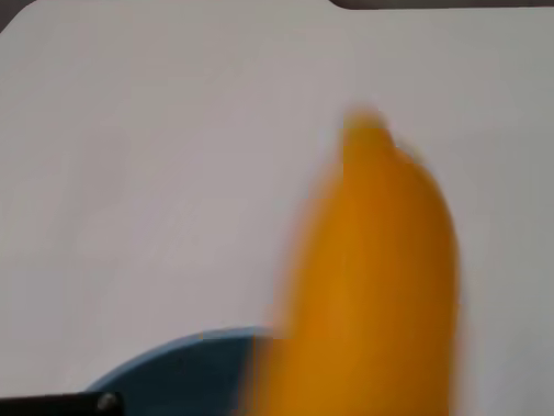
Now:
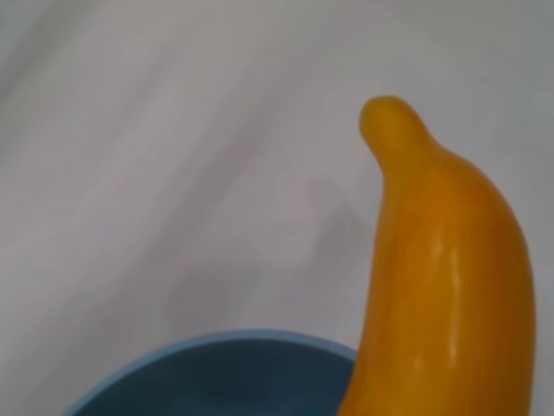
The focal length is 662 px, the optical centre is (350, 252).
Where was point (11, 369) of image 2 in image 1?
out of view
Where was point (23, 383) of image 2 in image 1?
out of view
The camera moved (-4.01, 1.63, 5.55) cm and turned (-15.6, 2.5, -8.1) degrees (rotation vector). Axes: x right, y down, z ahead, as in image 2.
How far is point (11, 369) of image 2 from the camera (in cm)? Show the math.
Match in image 1: out of view, so can't triangulate
Estimated depth ~ 26.7 cm
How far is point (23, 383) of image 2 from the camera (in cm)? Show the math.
Match in image 1: out of view, so can't triangulate
Estimated depth ~ 26.4 cm
